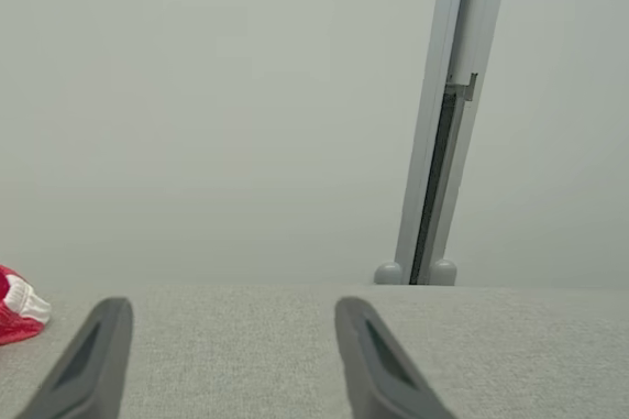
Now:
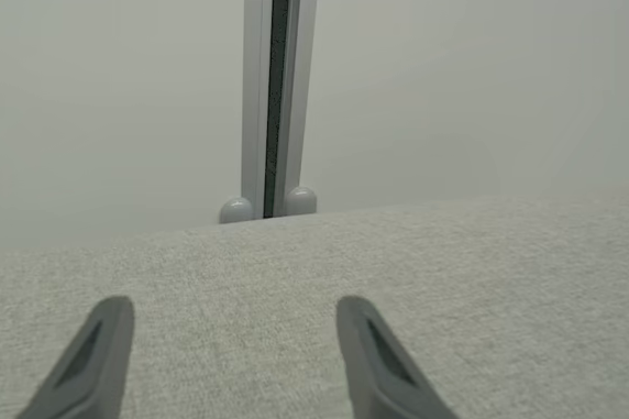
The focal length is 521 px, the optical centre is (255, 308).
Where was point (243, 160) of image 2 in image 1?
[400, 233]
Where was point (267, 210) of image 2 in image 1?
[413, 274]
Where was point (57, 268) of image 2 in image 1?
[300, 298]
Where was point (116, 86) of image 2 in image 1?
[317, 175]
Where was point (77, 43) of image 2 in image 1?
[296, 146]
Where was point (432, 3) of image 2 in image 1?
[571, 128]
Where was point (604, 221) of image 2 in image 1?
out of view
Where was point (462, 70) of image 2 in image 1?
[594, 179]
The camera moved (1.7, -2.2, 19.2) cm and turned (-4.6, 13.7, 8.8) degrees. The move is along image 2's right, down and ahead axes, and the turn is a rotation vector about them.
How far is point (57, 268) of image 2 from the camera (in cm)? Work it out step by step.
Same point in image 1: (300, 298)
Lens distortion: small
With the camera's turn undone = (300, 298) rotated by (4.6, -13.7, -8.8) degrees = (170, 259)
Disparity in x = 170 - 57 = 113 px
Pixels from centre = 170 - 255 = -85 px
Depth = (focal length × move right - pixels from centre × move ahead) / disparity = (521 × 1.7 - (-85) × 19.2) / 113 = (885.7 - (-1632)) / 113 = 2517.7 / 113 = 22.3 cm
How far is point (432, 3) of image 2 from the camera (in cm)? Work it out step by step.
Same point in image 1: (571, 128)
Lens distortion: small
With the camera's turn undone = (571, 128) rotated by (4.6, -13.7, -8.8) degrees = (396, 66)
Disparity in y = 66 - 3 = 63 px
Pixels from centre = 66 - 308 = -242 px
Depth = (focal length × move down - pixels from centre × move ahead) / disparity = (521 × (-2.2) - (-242) × 19.2) / 63 = (-1146.2 - (-4646.4)) / 63 = 3500.2 / 63 = 55.6 cm
